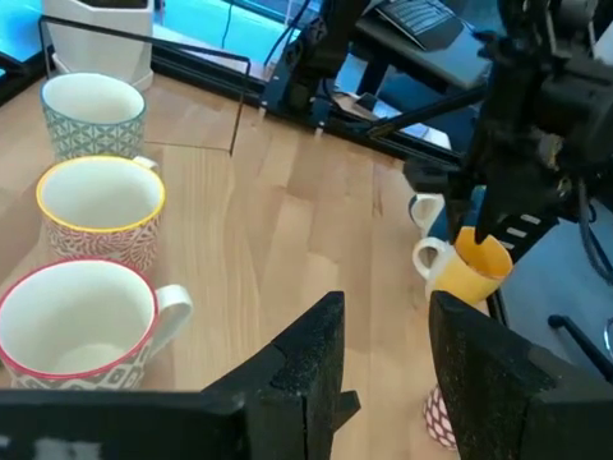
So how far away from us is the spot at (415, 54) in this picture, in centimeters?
111.4 centimeters
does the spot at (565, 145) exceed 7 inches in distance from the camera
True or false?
true
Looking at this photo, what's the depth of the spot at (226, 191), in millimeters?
538 millimeters
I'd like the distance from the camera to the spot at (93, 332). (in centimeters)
32.8 centimeters
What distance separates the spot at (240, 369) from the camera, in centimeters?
6.6 centimeters
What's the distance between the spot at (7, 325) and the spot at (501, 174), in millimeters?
414 millimeters
